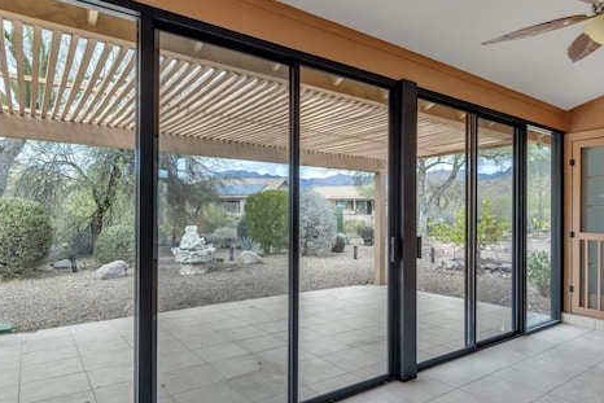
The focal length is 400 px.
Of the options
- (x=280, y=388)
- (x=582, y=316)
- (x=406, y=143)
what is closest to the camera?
(x=280, y=388)

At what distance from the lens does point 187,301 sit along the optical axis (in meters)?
2.54

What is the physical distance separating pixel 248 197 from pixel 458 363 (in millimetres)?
2536

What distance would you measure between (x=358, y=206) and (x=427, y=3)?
1.67 m

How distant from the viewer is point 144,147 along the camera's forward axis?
2227 millimetres

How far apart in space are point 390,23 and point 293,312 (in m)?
2.23

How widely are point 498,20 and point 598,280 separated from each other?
3.60 metres

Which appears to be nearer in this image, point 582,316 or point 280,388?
point 280,388

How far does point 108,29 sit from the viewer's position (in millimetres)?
2321

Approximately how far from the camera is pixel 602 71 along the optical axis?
405cm

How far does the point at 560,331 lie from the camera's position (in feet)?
15.1

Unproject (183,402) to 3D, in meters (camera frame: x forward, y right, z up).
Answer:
(2.56, -0.75, -1.28)

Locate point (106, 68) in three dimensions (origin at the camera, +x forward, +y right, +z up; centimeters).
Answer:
(247, -119, 82)

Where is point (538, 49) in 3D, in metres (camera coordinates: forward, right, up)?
(3.50, 2.13, 1.36)

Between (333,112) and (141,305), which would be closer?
(141,305)

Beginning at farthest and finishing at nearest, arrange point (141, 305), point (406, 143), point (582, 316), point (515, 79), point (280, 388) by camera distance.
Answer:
point (582, 316), point (515, 79), point (406, 143), point (280, 388), point (141, 305)

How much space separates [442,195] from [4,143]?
3472 mm

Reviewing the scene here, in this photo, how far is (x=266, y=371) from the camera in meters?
2.91

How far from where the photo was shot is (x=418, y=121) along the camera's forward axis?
354 cm

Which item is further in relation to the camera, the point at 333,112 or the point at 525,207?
the point at 525,207

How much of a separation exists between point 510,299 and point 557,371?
3.66ft

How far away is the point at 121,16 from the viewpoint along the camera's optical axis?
2243 millimetres

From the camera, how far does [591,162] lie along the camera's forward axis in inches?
191
